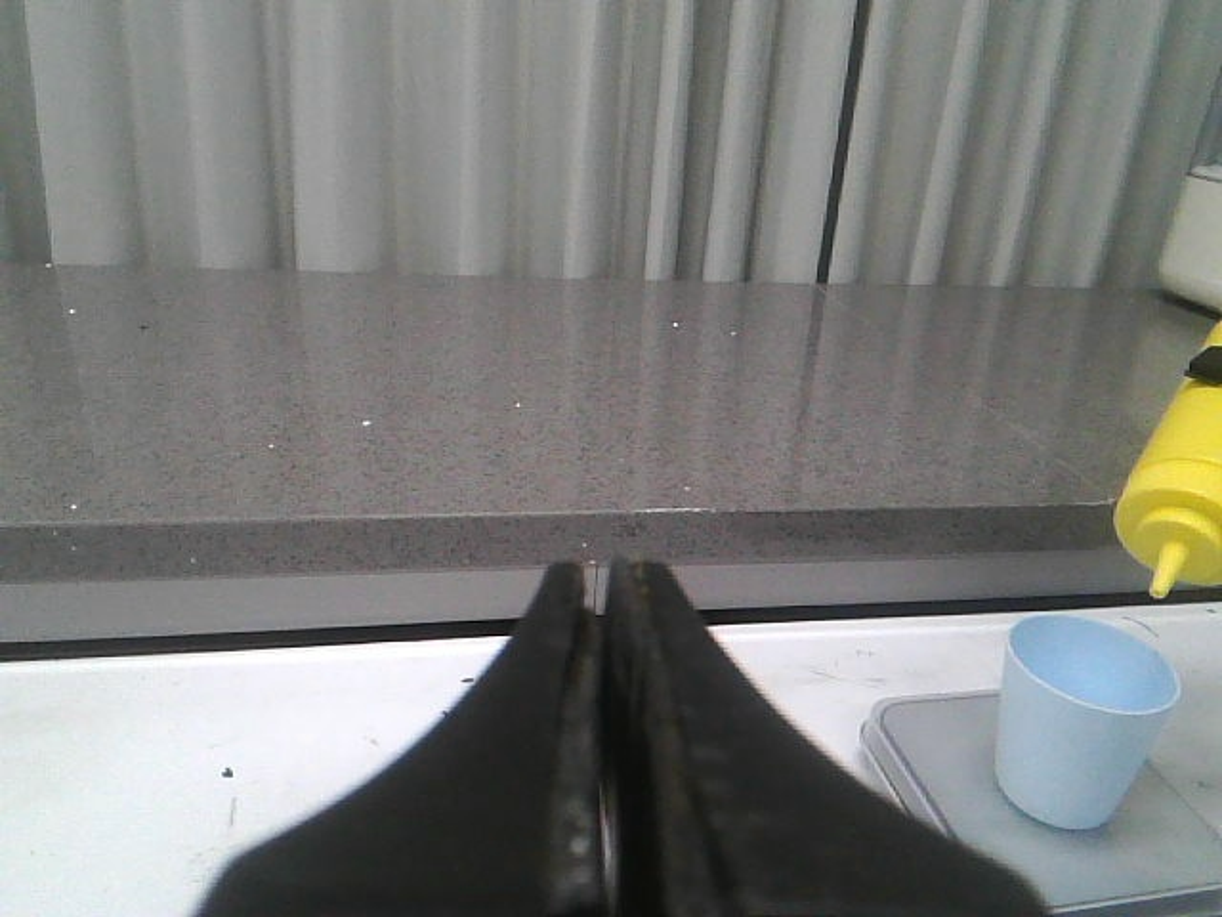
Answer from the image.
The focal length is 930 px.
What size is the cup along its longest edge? 10.2 cm
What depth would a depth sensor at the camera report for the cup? 47.0 cm
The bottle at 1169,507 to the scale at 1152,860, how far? 17.0 cm
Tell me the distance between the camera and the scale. 45.0 cm
